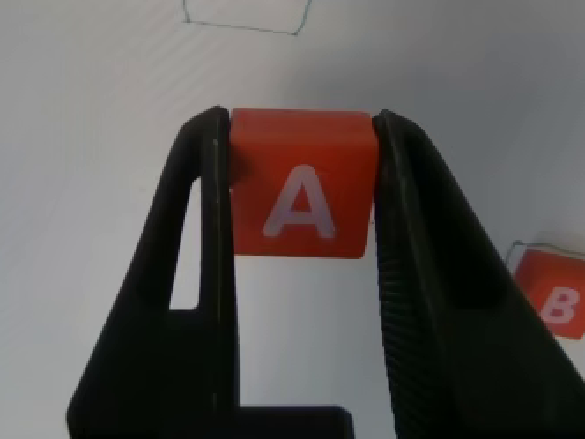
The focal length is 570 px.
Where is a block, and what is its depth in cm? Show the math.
Position in the image: (303, 152)
Endpoints: (300, 256), (305, 112)
Size in pixels = sqrt((305 - 300)^2 + (256 - 112)^2) = 144 px
Real size ≈ 3.1 cm
Distance from the camera = focal length * real size / size in pixels = 570 * 3.1 / 144 = 12.3 cm
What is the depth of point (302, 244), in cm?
12.3
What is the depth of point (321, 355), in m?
0.261
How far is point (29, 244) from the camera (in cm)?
24.4
